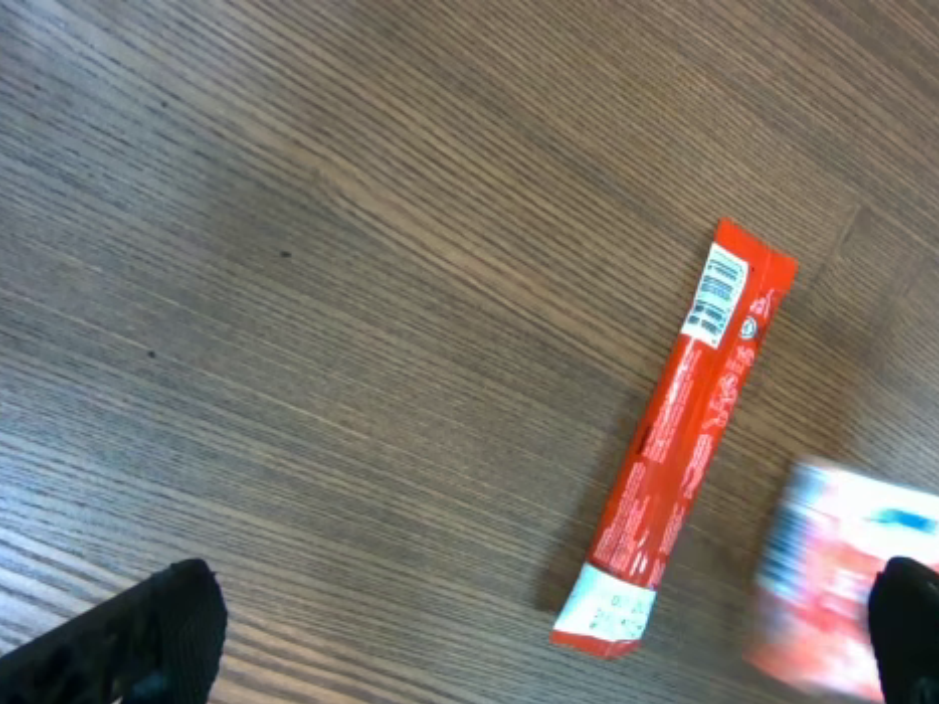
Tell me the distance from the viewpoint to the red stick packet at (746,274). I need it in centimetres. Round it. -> That's 23 centimetres.
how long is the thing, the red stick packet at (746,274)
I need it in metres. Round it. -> I make the red stick packet at (746,274) about 0.15 metres.
